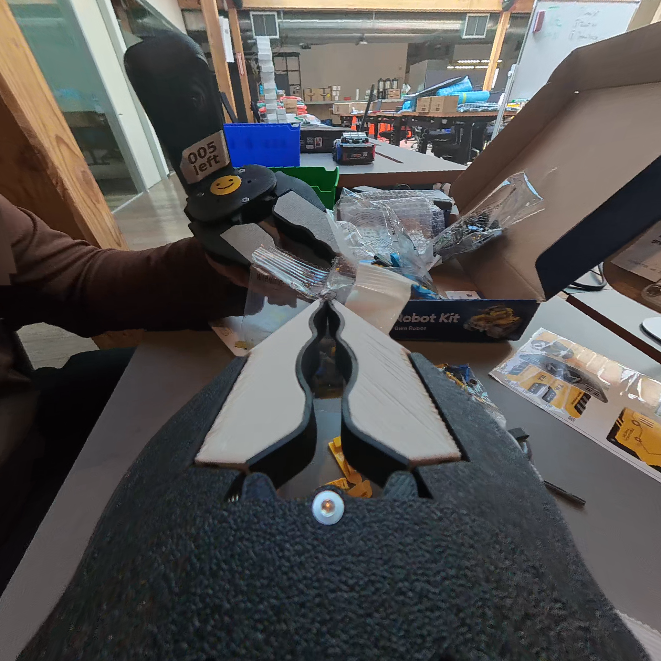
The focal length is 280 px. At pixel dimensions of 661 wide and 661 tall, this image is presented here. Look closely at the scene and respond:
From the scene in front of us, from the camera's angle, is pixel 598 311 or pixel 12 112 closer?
pixel 598 311

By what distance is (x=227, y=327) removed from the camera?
1.172 feet

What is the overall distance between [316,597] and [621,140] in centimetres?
49.4

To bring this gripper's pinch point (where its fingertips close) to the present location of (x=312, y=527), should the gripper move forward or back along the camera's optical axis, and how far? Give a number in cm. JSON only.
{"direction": "back", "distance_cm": 10.4}

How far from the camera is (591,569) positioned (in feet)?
0.562

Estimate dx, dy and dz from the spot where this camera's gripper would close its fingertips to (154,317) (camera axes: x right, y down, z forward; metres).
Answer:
(-0.218, -0.002, 0.190)

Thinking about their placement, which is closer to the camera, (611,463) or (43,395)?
(611,463)

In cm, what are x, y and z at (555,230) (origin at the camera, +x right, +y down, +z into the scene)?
(26.6, -11.8, 32.8)

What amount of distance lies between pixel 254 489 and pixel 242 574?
0.015 m

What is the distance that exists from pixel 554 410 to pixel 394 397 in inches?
10.54

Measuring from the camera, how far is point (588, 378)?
28.8 cm

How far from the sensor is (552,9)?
83.89 inches

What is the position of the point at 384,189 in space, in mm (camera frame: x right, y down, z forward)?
(154, -404, 794)

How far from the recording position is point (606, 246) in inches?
10.11

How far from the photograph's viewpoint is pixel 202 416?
0.074m

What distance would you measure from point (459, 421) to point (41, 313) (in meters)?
0.447

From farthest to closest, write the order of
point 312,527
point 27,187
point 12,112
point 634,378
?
point 27,187
point 12,112
point 634,378
point 312,527

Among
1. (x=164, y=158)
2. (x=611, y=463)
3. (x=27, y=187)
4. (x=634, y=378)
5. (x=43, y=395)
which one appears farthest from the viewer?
(x=164, y=158)

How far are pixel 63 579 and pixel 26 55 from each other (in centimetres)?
110.1

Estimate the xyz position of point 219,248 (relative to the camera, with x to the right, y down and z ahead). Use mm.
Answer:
(-76, -57, 191)

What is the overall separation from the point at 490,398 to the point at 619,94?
1.377 ft

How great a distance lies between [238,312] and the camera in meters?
0.353

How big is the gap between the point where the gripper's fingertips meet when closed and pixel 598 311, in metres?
0.429

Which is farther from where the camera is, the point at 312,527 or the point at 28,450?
the point at 28,450

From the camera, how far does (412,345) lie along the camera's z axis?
0.333m

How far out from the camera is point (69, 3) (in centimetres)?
285.4

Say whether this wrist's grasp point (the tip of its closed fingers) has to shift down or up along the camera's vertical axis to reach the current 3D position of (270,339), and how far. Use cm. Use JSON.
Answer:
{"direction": "down", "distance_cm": 1.8}
